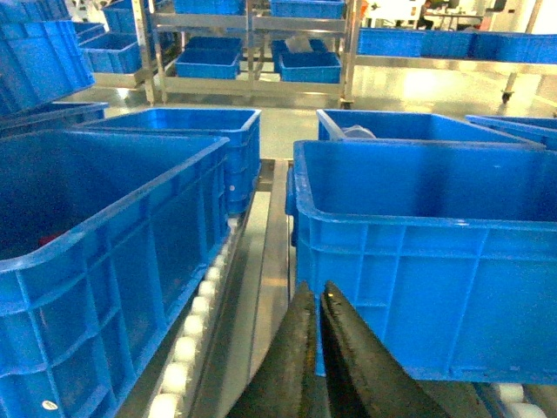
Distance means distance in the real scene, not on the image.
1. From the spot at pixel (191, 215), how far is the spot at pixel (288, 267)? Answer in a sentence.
The straight-line distance between the spot at pixel (191, 215) and the spot at pixel (288, 267) is 20.2 centimeters.
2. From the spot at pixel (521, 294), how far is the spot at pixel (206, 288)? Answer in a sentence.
The straight-line distance between the spot at pixel (521, 294) and the spot at pixel (206, 288) is 34.6 centimeters.
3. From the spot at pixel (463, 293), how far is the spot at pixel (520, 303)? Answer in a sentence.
The straight-line distance between the spot at pixel (463, 293) and the spot at pixel (520, 303) is 5.0 centimeters.
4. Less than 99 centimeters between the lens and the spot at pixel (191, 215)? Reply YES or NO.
YES
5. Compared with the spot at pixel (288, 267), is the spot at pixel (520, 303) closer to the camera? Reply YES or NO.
YES
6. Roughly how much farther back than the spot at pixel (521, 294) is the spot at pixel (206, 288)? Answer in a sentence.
Measured from the camera, the spot at pixel (206, 288) sits behind the spot at pixel (521, 294) by 17.9 centimeters.
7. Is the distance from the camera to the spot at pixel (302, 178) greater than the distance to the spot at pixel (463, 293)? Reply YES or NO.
YES
